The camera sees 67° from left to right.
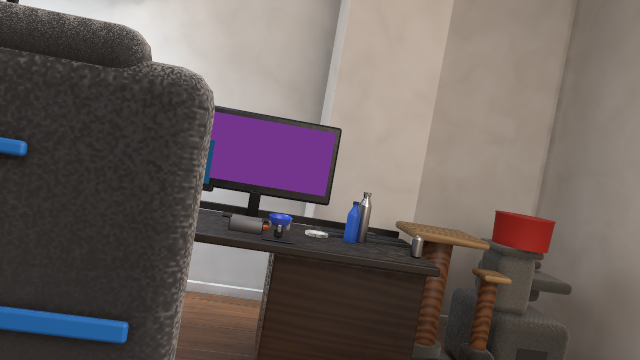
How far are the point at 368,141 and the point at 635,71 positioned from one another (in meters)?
1.925

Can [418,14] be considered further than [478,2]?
No

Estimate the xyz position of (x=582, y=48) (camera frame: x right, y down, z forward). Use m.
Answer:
(2.184, -1.094, 4.016)

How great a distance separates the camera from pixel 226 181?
2975mm

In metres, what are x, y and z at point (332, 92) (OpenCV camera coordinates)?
(0.090, -0.629, 3.469)

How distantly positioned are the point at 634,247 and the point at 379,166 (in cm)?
172.9

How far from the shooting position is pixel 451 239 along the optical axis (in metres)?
2.747

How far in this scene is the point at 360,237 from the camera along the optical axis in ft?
9.284

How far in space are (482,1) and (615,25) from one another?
3.371 ft

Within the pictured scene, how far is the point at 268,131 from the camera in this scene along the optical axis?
9.736 feet

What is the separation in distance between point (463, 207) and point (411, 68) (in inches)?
56.00

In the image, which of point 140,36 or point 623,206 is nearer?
point 140,36

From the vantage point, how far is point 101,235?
652 millimetres

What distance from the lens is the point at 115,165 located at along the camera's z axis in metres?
0.648

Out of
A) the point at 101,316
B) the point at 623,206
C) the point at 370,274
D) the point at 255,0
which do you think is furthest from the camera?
the point at 255,0

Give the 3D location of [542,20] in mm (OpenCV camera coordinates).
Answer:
(1925, -1380, 4177)

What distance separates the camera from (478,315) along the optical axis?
287.2 cm

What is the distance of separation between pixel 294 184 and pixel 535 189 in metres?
2.423

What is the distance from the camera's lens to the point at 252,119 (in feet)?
9.685

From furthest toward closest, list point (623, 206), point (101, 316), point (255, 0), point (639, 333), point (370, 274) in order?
1. point (255, 0)
2. point (623, 206)
3. point (639, 333)
4. point (370, 274)
5. point (101, 316)

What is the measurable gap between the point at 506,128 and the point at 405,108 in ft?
4.151

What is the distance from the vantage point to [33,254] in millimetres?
643

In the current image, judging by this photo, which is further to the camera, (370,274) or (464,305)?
(464,305)
